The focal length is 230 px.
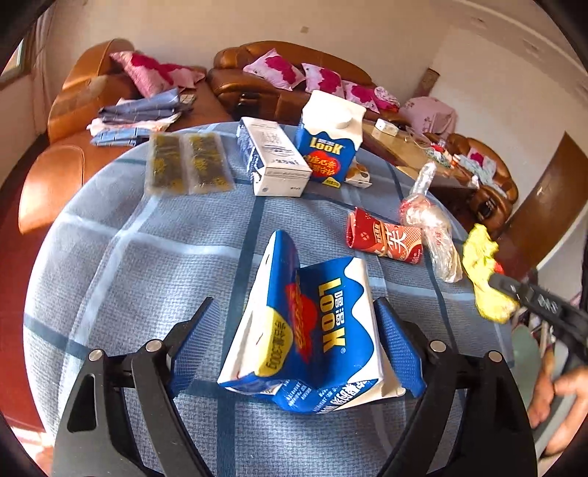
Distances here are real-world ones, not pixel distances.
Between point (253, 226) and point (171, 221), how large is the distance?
75 millimetres

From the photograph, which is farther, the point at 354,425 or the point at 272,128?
the point at 272,128

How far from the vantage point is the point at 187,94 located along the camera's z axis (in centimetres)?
111.5

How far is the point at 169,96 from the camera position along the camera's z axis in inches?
27.98

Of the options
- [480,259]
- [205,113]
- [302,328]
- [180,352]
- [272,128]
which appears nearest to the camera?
[180,352]

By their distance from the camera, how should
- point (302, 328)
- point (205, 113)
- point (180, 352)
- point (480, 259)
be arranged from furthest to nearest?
point (205, 113)
point (480, 259)
point (302, 328)
point (180, 352)

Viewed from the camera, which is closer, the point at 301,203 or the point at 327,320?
the point at 327,320

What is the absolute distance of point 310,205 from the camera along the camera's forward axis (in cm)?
24.8

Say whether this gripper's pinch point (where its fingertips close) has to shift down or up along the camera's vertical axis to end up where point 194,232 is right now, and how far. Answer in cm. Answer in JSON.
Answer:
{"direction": "up", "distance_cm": 4.2}

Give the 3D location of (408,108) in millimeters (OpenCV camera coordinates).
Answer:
(1801, -2114, 2811)

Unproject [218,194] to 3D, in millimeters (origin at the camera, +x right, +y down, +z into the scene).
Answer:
(-77, -48, 219)

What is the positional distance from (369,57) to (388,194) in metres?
3.264

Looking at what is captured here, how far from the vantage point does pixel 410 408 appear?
12.1 centimetres

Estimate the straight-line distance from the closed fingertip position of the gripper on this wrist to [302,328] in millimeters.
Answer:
37

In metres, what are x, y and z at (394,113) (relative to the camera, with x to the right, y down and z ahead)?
(1.200, -1.536, 2.230)

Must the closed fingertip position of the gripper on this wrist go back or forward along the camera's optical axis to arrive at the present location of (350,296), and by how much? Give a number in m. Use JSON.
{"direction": "back", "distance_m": 0.028}

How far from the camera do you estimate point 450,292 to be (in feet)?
0.719

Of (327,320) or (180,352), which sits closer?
(180,352)

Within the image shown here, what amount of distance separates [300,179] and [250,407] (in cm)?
20.8

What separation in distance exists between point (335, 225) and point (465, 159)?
291.7 cm

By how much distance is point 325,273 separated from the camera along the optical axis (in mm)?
118

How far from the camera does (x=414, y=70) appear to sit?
2.626 metres

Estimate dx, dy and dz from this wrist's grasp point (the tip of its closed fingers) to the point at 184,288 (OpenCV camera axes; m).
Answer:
(-0.077, -0.002, 0.014)

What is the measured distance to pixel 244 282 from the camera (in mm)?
164

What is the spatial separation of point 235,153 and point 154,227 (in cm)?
15.2

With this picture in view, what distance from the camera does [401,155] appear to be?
42.05 inches
